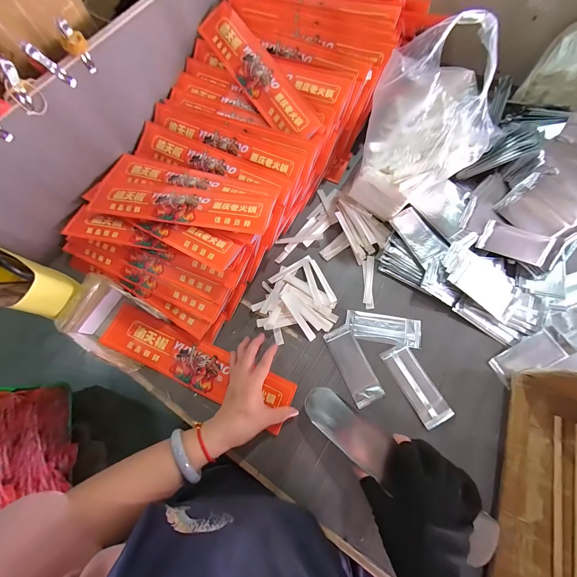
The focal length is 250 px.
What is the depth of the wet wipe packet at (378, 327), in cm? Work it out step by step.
Edges: (345, 322), (421, 335)
Real span: about 13.1 cm
Apparent span = sqrt((421 - 345)^2 + (335 - 322)^2) = 77 px
Depth = focal length * real span / apparent span = 250 * 13.1 / 77 = 42.5 cm
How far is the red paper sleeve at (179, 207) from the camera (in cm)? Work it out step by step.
Edges: (85, 198), (269, 219)
Real span: about 31.5 cm
Apparent span = sqrt((269 - 85)^2 + (219 - 198)^2) = 185 px
Depth = focal length * real span / apparent span = 250 * 31.5 / 185 = 42.6 cm
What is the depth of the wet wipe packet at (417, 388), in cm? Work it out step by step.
Edges: (392, 347), (442, 423)
Real span: about 14.4 cm
Apparent span = sqrt((442 - 392)^2 + (423 - 347)^2) = 91 px
Depth = focal length * real span / apparent span = 250 * 14.4 / 91 = 39.6 cm
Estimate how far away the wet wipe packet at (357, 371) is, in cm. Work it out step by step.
Edges: (334, 329), (371, 402)
Real span: about 13.4 cm
Apparent span = sqrt((371 - 334)^2 + (402 - 329)^2) = 82 px
Depth = focal length * real span / apparent span = 250 * 13.4 / 82 = 40.9 cm
